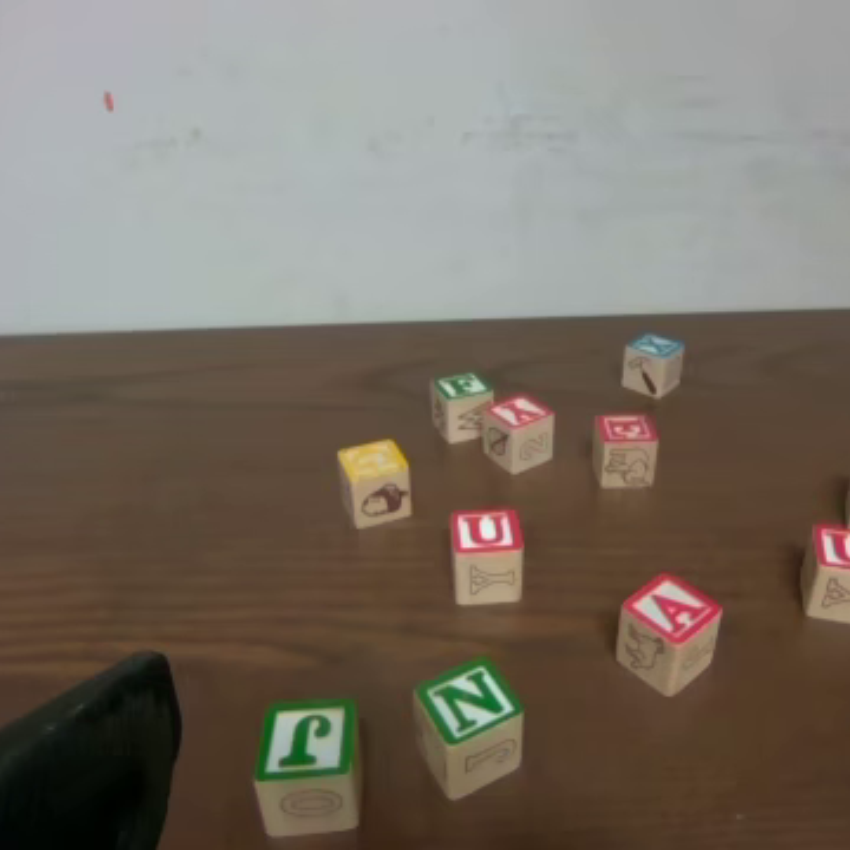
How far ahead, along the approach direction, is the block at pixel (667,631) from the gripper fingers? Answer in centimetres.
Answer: 16.0 centimetres
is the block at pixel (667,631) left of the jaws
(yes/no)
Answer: No
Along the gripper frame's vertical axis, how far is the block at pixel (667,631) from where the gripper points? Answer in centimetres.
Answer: 12.9 centimetres down
